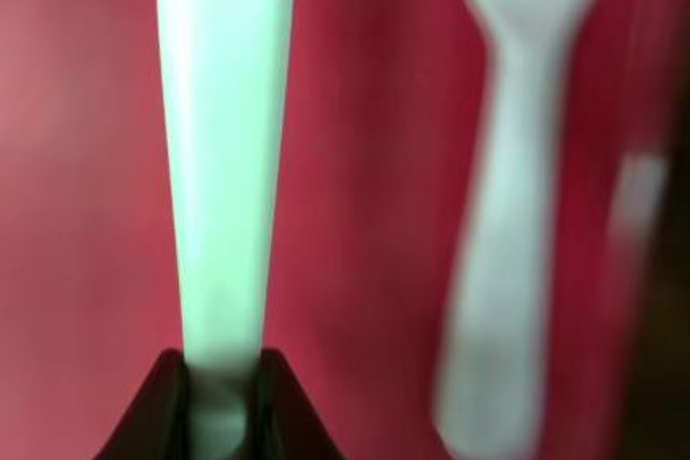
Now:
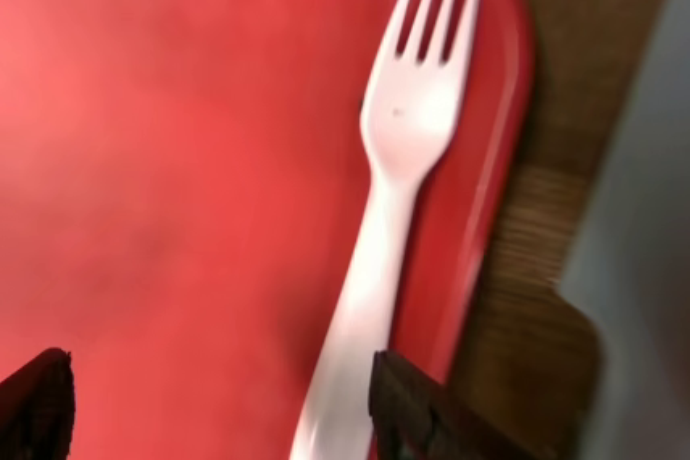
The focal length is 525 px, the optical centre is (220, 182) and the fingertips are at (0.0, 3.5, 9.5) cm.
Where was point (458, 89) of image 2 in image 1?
out of view
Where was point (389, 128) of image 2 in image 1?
out of view
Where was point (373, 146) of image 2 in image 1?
[493, 5]
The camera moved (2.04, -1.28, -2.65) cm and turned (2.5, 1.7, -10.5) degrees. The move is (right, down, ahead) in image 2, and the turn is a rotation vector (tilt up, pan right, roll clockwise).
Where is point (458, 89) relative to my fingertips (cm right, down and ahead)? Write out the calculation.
Same point in image 1: out of view, so can't triangulate
Estimated depth ≈ 13.9 cm
Right of the camera = (x - centre x) · depth / focal length = (458 - 220) · 13.9 / 525 = 6.3 cm
Down from the camera = (y - centre y) · depth / focal length = (89 - 182) · 13.9 / 525 = -2.5 cm
From the fingertips = (right, down, depth) - fingertips = (6.3, -2.5, 13.9) - (0.0, 3.5, 9.5) = (6.3, -6.0, 4.4) cm
Is that point where the fingertips would close? no
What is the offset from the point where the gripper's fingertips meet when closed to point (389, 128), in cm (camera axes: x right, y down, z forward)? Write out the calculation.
Same point in image 1: out of view, so can't triangulate
Estimated depth ≈ 14.3 cm
Right of the camera = (x - centre x) · depth / focal length = (389 - 220) · 14.3 / 525 = 4.6 cm
Down from the camera = (y - centre y) · depth / focal length = (128 - 182) · 14.3 / 525 = -1.5 cm
From the fingertips = (right, down, depth) - fingertips = (4.6, -1.5, 14.3) - (0.0, 3.5, 9.5) = (4.6, -5.0, 4.8) cm
Is that point where the fingertips would close? no
